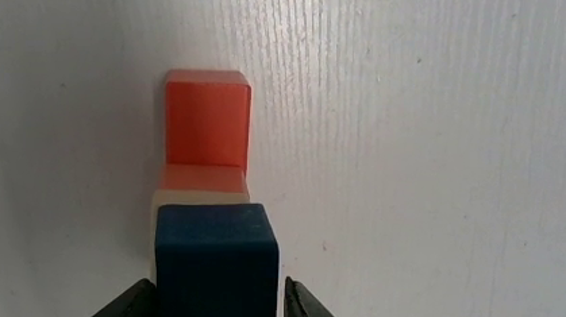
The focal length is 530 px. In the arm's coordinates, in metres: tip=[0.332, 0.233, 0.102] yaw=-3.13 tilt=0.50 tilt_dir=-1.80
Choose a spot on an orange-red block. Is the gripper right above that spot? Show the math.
Orange-red block: at (207, 103)
Going straight down, the gripper lands at: (219, 290)
Gap right in the picture ≈ 0.000 m
Gap up in the picture ≈ 0.042 m
Picture right, in the arm's axes = (cos(yaw), sin(yaw)) = (cos(-3.13), sin(-3.13)) = (-1.000, -0.012)
Picture up, in the arm's axes = (-sin(yaw), cos(yaw)) = (0.012, -1.000)
Move = gap right × picture right + gap up × picture up = 0.000 × (-1.000, -0.012) + 0.042 × (0.012, -1.000) = (0.001, -0.042) m
Target = tip + move = (0.332, 0.233) + (0.001, -0.042) = (0.333, 0.191) m
Distance to move = √(0.001² + (-0.042)²) = 0.042 m
Lined up (within 0.02 m)? 0.042 ≥ 0.02, so no
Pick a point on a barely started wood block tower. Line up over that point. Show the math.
Barely started wood block tower: at (216, 247)
Going straight down, the gripper lands at: (219, 290)
Gap right in the picture ≈ -0.002 m
Gap up in the picture ≈ 0.018 m
Picture right, in the arm's axes = (cos(yaw), sin(yaw)) = (cos(-3.13), sin(-3.13)) = (-1.000, -0.012)
Picture up, in the arm's axes = (-sin(yaw), cos(yaw)) = (0.012, -1.000)
Move = gap right × picture right + gap up × picture up = -0.002 × (-1.000, -0.012) + 0.018 × (0.012, -1.000) = (0.002, -0.018) m
Target = tip + move = (0.332, 0.233) + (0.002, -0.018) = (0.334, 0.215) m
Distance to move = √(0.002² + (-0.018)²) = 0.018 m
Lined up already (within 0.02 m)? 0.018 < 0.02, so yes
